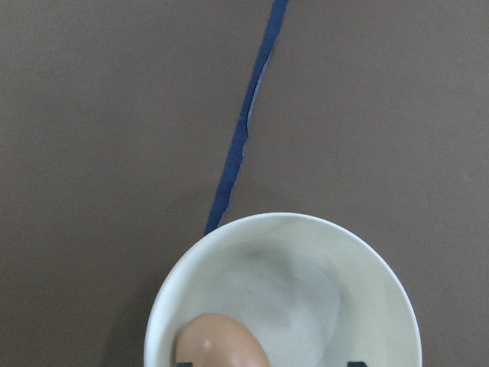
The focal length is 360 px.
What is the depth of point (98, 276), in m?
0.205
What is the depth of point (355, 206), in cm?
21.5
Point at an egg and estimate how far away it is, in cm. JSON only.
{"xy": [221, 342], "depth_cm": 16.8}
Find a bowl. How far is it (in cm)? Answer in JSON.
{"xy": [306, 259], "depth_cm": 20.4}
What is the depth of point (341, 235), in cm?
16.7
